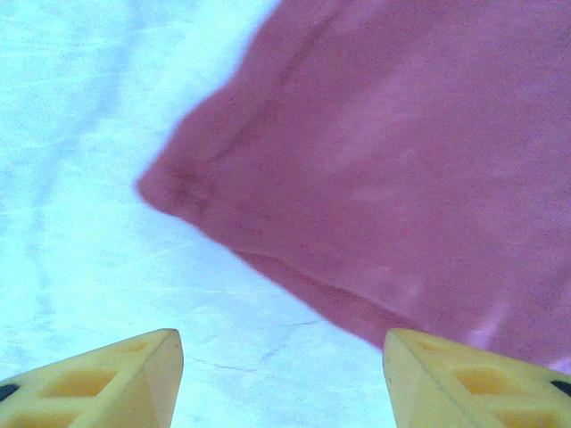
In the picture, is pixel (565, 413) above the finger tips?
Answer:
No.
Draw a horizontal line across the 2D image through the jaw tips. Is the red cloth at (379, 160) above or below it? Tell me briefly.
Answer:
The red cloth at (379, 160) appears above the jaw tips in the 2D image.
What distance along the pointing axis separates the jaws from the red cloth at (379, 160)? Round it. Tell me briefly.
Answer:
About 6 centimetres, forward only.
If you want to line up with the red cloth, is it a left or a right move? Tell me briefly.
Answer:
Hmm, right.
